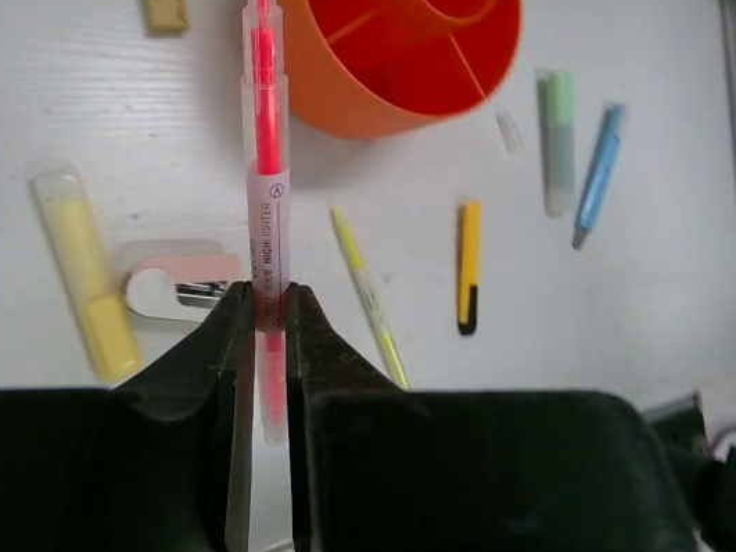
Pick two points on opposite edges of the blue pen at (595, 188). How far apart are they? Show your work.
Real size: about 14.0 cm
Opposite edges: (578, 248), (620, 104)
Size in the image = sqrt((620 - 578)^2 + (248 - 104)^2) = 150 px
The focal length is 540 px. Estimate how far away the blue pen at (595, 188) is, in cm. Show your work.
Depth = focal length * real size / size in the image = 540 * 14.0 / 150 = 50.4 cm
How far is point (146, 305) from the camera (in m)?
0.285
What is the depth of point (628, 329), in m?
0.500
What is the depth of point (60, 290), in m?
0.291
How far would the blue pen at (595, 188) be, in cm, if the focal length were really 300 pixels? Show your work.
Depth = focal length * real size / size in the image = 300 * 14.0 / 150 = 28.0 cm
